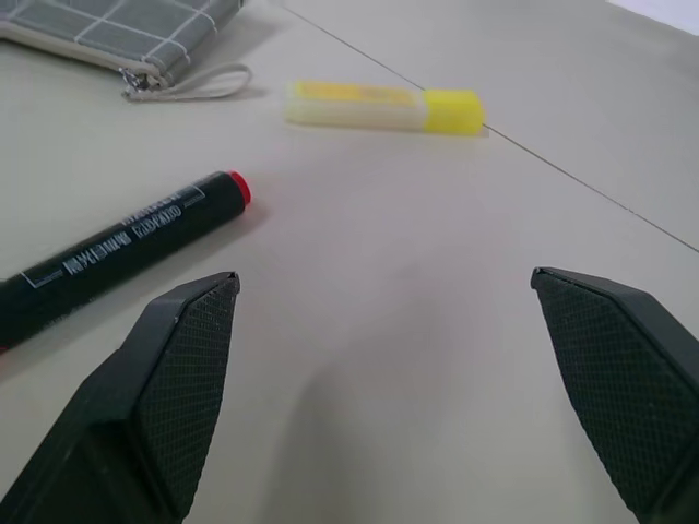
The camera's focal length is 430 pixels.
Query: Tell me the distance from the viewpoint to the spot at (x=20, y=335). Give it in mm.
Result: 122 mm
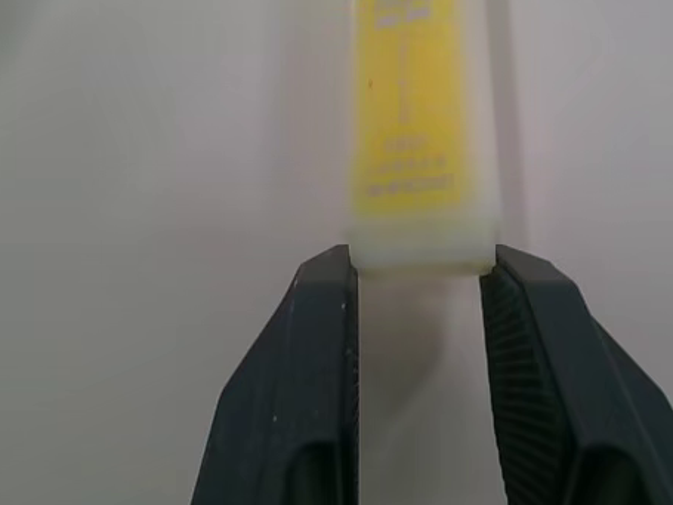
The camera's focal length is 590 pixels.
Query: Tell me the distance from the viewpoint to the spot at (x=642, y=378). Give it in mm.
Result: 63 mm
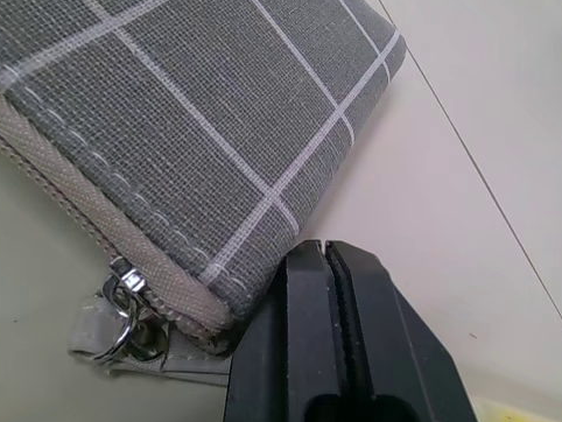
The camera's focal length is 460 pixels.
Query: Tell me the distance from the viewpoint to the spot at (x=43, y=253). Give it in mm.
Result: 80 mm
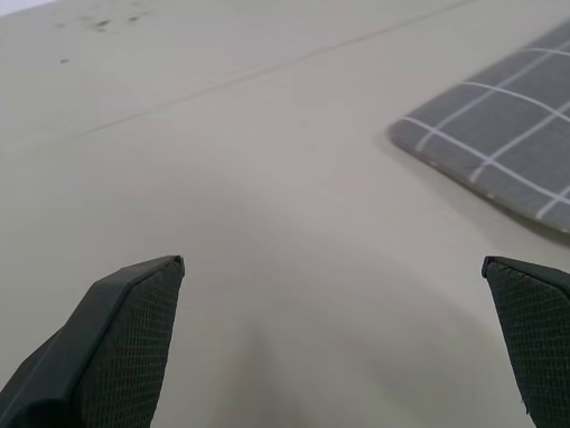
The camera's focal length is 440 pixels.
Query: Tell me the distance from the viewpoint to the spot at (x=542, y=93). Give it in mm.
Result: 217 mm
